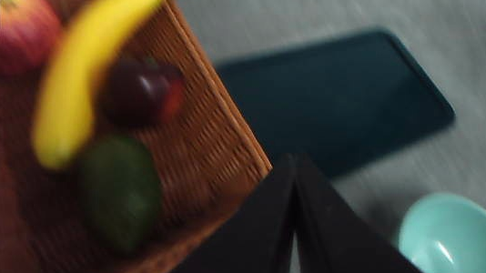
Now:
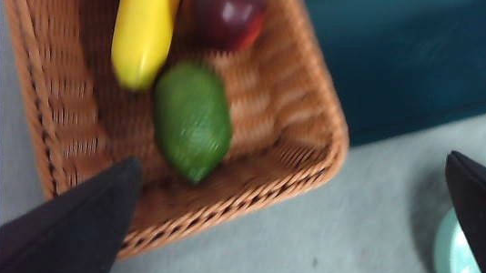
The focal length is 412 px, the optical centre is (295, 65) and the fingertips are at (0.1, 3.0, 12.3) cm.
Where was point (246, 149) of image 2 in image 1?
[182, 215]
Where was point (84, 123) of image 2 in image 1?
[5, 222]
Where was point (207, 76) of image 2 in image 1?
[131, 145]
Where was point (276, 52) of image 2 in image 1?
[198, 118]
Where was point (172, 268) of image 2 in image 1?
out of view
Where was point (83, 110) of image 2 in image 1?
[4, 210]
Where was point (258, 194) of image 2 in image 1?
[190, 242]
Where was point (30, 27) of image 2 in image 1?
out of view
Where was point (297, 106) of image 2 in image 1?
[226, 162]
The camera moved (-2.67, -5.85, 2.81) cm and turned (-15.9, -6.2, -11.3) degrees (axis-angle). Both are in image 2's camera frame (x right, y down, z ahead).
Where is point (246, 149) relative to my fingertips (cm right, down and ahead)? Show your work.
Same point in image 1: (182, 215)
Lens distortion: small
Without the rotation = (182, 215) rotated by (15.9, 6.2, 11.3) degrees = (219, 75)
Disparity in y = 75 − 149 = -74 px
Pixels from centre = 75 − 65 = 10 px
Depth = (focal length × move down − pixels from centre × move ahead) / disparity = (412 × (-5.85) − 10 × 2.81) / (-74) = (-2410.2 − 28.1) / (-74) = -2438.3 / (-74) = 33.0 cm
Right of the camera = (x − centre x) × depth / focal length = (246 − 295) × 33.0 / 412 = -3.9 cm
Down from the camera = (y − centre y) × depth / focal length = (149 − 65) × 33.0 / 412 = 6.7 cm
From the fingertips = (right, down, depth) − fingertips = (-3.9, 6.7, 33.0) − (0.1, 3.0, 12.3) = (-4.0, 3.7, 20.7) cm
Between the fingers? no
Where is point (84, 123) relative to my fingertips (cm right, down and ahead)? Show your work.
Same point in image 1: (5, 222)
Lens distortion: small
Without the rotation = (5, 222) rotated by (15.9, 6.2, 11.3) degrees = (66, 47)
Disparity in y = 47 − 123 = -76 px
Pixels from centre = 47 − 65 = -18 px
Depth = (focal length × move down − pixels from centre × move ahead) / disparity = (412 × (-5.85) − (-18) × 2.81) / (-76) = (-2410.2 − (-50.58)) / (-76) = -2359.62 / (-76) = 31.0 cm
Right of the camera = (x − centre x) × depth / focal length = (84 − 295) × 31.0 / 412 = -15.9 cm
Down from the camera = (y − centre y) × depth / focal length = (123 − 65) × 31.0 / 412 = 4.4 cm
From the fingertips = (right, down, depth) − fingertips = (-15.9, 4.4, 31.0) − (0.1, 3.0, 12.3) = (-16.0, 1.4, 18.7) cm
Between the fingers? no
